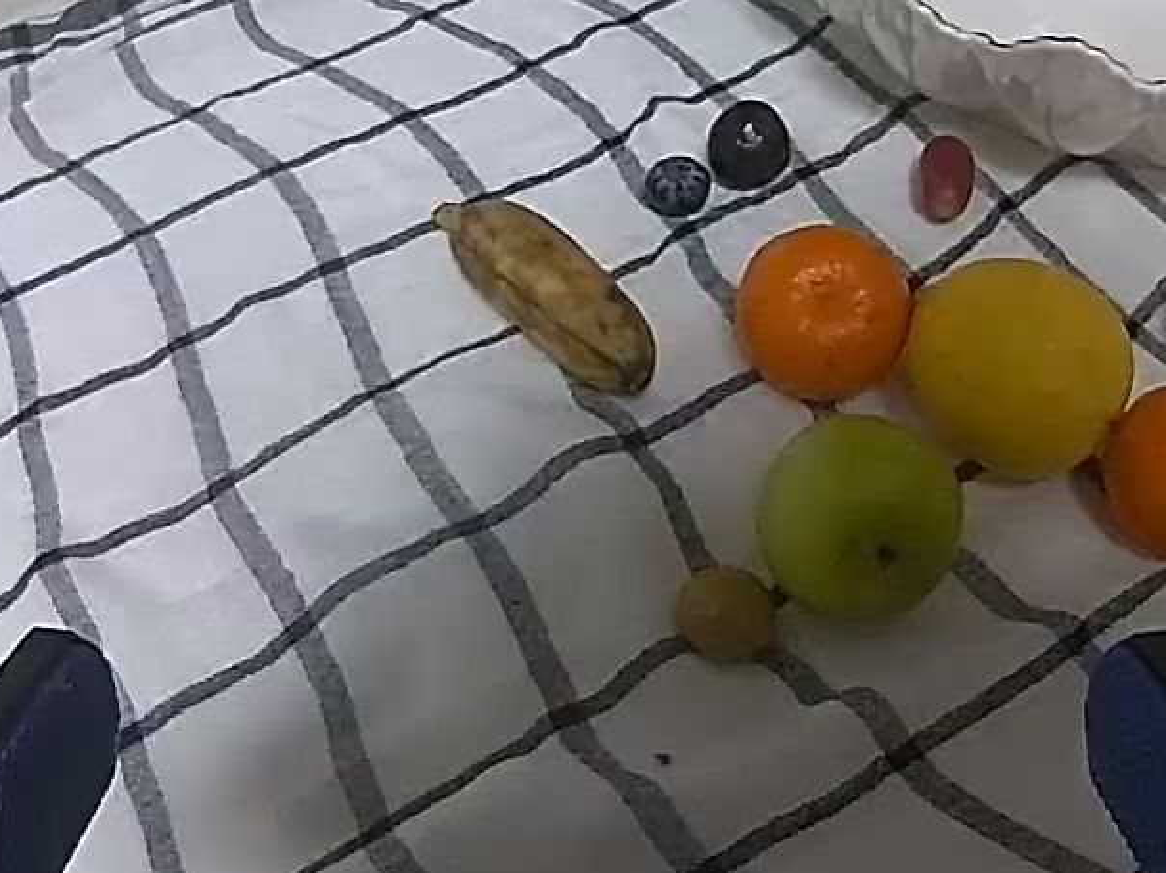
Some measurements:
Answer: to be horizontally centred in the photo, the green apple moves left.
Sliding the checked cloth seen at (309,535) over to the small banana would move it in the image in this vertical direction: up.
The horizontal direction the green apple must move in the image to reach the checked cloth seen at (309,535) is left.
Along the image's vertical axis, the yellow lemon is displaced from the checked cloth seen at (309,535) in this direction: up.
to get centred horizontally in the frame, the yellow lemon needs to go left.
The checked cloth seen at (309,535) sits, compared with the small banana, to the left in the photo.
